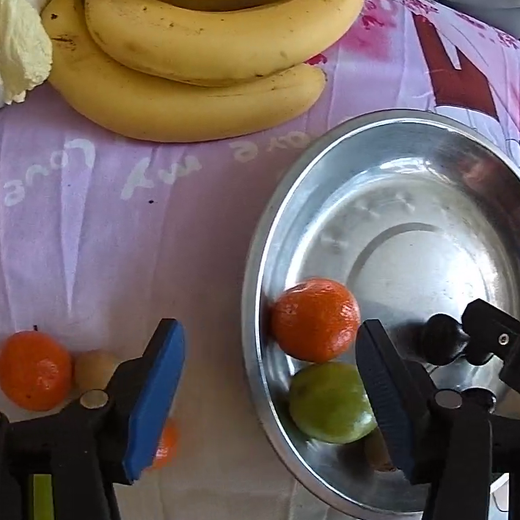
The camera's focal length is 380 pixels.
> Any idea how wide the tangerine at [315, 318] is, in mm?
Maybe 40 mm.
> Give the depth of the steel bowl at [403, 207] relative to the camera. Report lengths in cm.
Estimated at 22 cm.
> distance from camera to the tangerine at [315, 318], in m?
Close to 0.16 m.
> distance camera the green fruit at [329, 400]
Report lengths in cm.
About 15 cm.
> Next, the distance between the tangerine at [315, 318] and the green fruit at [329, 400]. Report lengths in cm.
It's about 4 cm.
